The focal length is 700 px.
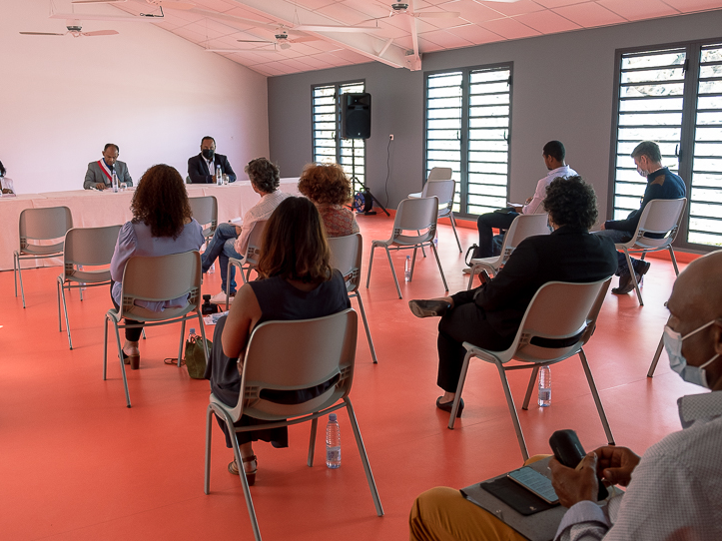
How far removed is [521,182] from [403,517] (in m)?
8.11

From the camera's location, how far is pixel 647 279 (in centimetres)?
716

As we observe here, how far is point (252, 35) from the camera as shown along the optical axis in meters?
12.0

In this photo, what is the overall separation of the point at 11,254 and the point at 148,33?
6.99 m

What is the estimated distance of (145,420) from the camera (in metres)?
3.65

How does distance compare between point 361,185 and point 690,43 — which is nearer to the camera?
point 690,43

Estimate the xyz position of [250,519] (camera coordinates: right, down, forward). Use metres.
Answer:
(-0.42, 0.95, 2.62)

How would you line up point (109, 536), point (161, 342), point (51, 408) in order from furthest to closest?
point (161, 342)
point (51, 408)
point (109, 536)

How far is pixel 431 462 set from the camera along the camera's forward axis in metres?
3.17

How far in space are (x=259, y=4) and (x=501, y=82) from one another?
367 centimetres

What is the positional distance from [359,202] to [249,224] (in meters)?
7.79

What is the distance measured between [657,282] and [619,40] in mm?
3222

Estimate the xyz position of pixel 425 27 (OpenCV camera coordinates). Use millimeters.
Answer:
(929, -3507, 10239)

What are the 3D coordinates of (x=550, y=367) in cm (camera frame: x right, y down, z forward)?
(119, 61, 444)

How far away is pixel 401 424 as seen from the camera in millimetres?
3592

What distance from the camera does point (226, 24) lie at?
11957 mm

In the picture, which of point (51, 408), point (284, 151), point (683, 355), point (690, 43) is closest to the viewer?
point (683, 355)

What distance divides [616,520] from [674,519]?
11 centimetres

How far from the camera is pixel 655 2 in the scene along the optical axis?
762cm

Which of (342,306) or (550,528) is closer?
(550,528)

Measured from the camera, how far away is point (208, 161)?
9.71 m

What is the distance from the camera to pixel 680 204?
6174mm

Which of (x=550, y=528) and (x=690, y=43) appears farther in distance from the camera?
(x=690, y=43)
